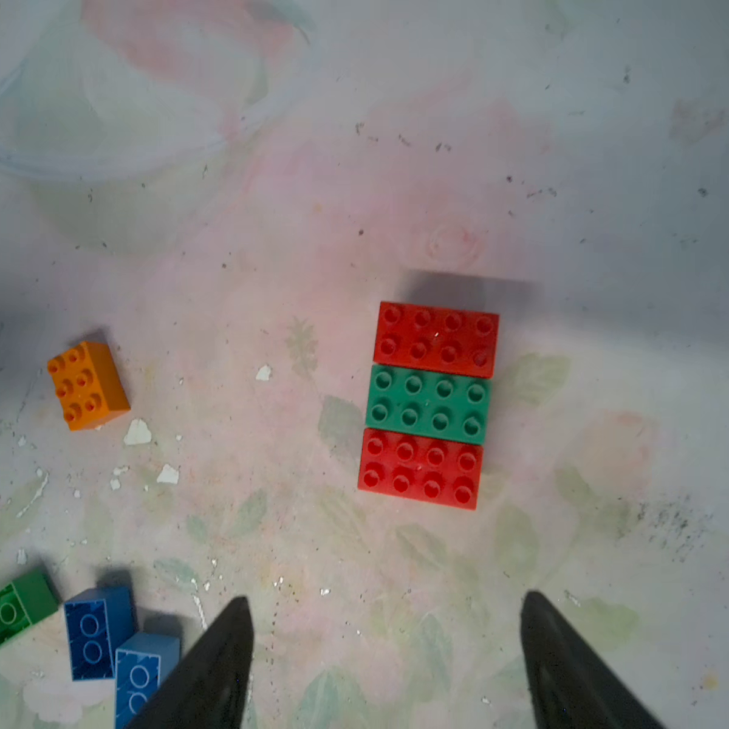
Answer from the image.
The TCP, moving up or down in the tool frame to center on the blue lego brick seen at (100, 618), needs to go 16.3cm down.
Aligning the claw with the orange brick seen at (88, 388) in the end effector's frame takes 19.3cm to the left and 4.0cm down.
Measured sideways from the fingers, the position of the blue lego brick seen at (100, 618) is 18.1cm to the left.
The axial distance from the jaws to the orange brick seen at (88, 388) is 17.6cm.
